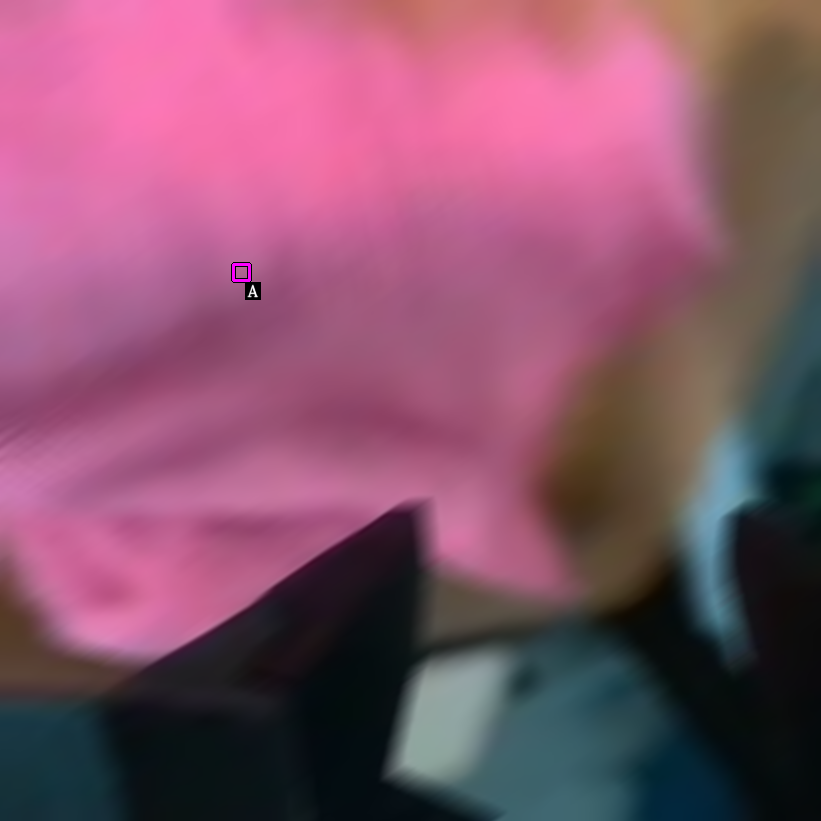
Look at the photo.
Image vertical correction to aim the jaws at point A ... up
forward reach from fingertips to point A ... 2 in
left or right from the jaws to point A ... left
